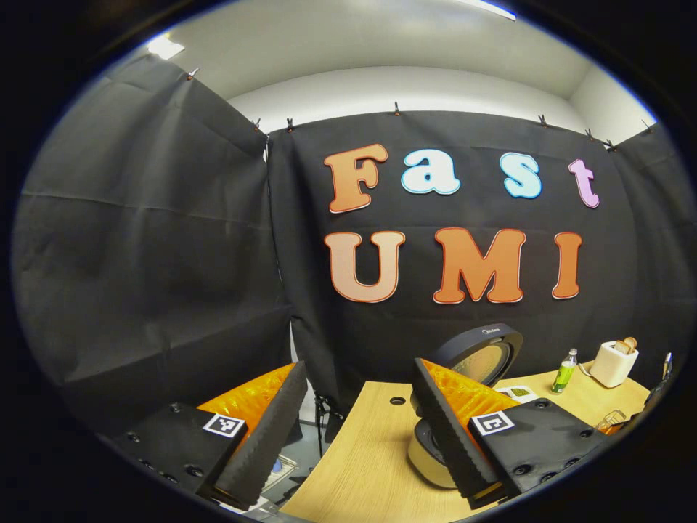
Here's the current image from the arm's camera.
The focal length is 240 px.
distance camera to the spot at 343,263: 0.978 meters
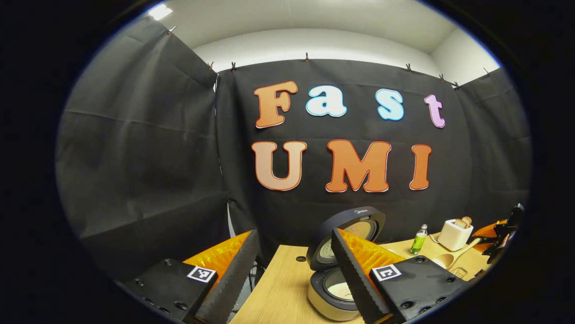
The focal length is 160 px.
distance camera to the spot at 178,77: 0.569 meters
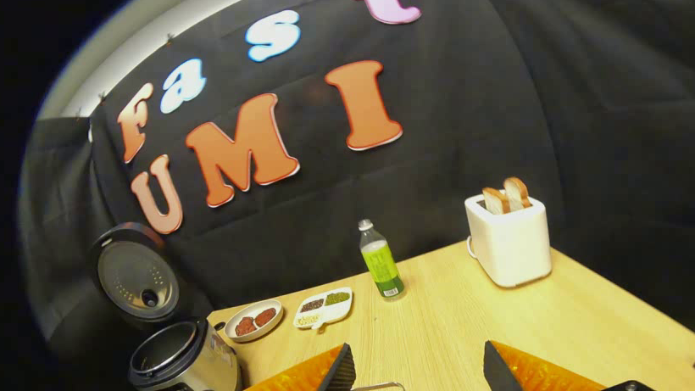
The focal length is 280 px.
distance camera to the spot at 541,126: 0.691 meters
